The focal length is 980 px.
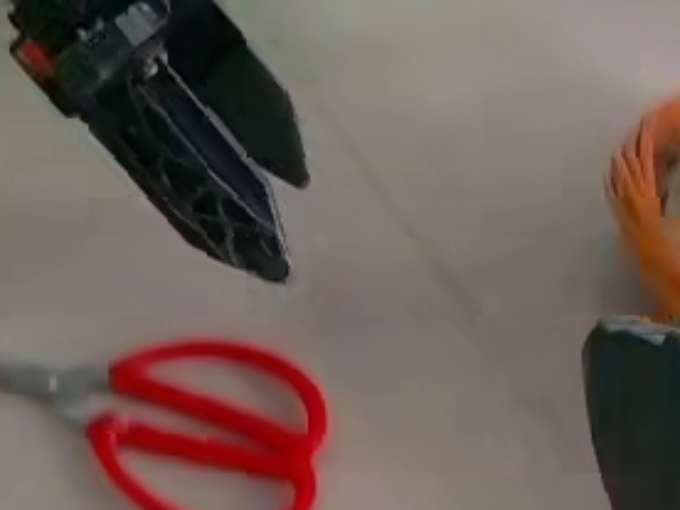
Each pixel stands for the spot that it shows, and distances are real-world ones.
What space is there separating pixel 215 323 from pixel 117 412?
0.062 meters

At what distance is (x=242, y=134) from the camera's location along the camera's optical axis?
1.095ft

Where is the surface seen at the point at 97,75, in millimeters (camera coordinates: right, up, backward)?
(-67, 50, -265)

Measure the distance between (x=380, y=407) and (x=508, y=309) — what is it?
0.301 ft

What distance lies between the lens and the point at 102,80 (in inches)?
10.52

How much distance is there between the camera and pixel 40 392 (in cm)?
31.6

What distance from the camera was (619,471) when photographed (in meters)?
0.099

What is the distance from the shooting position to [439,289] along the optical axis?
0.425 meters

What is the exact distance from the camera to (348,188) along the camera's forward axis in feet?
1.513

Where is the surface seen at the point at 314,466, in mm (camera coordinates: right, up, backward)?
(-9, -71, -327)

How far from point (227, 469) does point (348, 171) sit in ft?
0.631

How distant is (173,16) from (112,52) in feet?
0.072

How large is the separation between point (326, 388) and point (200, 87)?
119 millimetres

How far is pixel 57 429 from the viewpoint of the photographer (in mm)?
310

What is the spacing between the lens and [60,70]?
10.59 inches

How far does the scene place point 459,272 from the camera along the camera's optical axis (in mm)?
438

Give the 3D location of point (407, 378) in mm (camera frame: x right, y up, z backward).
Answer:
(24, -47, -379)
